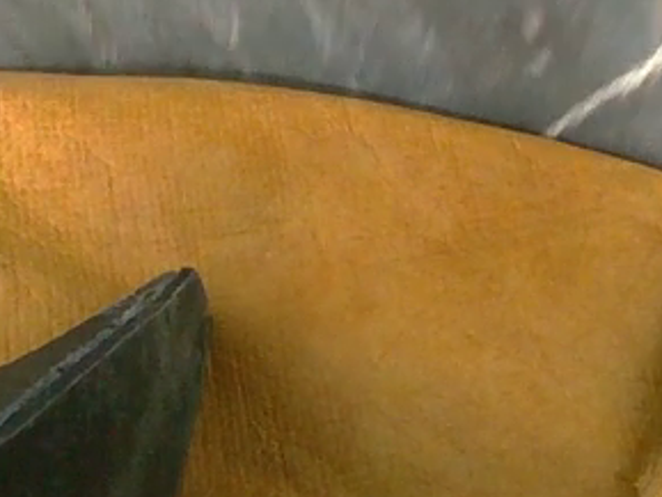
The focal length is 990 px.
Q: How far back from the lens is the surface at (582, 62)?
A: 6.0 in
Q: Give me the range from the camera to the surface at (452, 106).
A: 6.8 in
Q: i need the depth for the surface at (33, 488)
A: 3.8 in
